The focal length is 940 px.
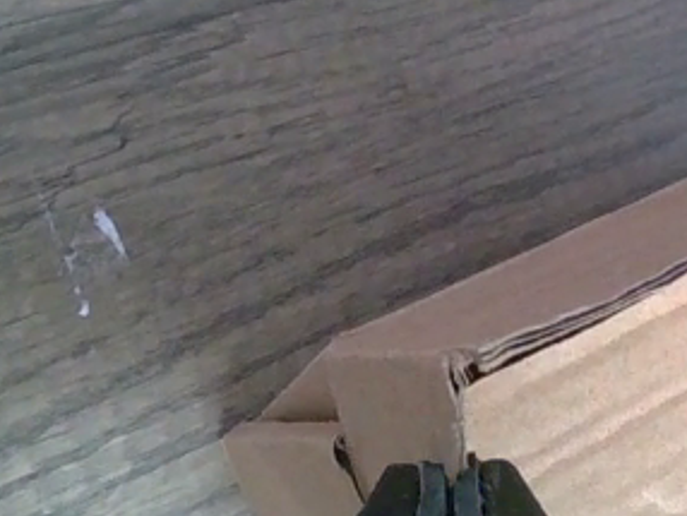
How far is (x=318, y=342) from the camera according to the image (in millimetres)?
224

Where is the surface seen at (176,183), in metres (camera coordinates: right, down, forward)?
(-0.038, -0.017, 0.220)

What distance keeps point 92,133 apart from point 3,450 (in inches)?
2.73

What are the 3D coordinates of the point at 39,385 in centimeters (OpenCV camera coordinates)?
(-6.3, 2.6, 20.6)

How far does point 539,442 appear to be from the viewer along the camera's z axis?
0.134m

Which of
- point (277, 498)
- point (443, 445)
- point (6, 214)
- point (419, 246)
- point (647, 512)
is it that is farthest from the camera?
point (419, 246)

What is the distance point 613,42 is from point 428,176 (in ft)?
0.239

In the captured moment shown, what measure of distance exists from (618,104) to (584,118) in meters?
0.012

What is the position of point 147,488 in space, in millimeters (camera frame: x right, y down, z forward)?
(-41, 48, 209)

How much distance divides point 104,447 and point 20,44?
90 mm

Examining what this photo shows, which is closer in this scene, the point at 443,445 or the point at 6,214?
the point at 443,445

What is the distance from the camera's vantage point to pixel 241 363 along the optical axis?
0.218 m

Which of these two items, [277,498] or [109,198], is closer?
[277,498]

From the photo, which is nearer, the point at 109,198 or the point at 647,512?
the point at 647,512

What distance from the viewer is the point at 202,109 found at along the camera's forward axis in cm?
22.4

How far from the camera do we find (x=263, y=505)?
7.76 inches

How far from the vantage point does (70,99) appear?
216 mm

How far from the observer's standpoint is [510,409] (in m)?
0.133

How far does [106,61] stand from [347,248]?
71mm

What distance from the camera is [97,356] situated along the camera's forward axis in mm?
210

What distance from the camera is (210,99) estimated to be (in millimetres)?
225

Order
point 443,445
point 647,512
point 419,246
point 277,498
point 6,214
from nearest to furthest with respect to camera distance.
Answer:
point 443,445 < point 647,512 < point 277,498 < point 6,214 < point 419,246

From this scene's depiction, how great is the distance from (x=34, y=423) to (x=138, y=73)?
80 millimetres
